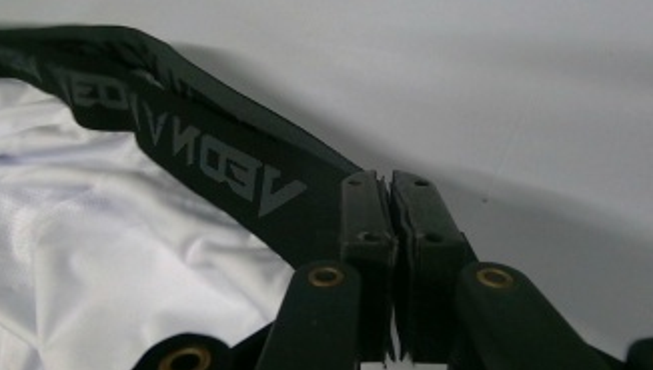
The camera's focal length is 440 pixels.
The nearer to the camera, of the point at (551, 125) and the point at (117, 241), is the point at (551, 125).
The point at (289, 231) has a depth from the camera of 155 mm.
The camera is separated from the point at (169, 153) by 198 mm.
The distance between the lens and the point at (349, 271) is 74 mm.
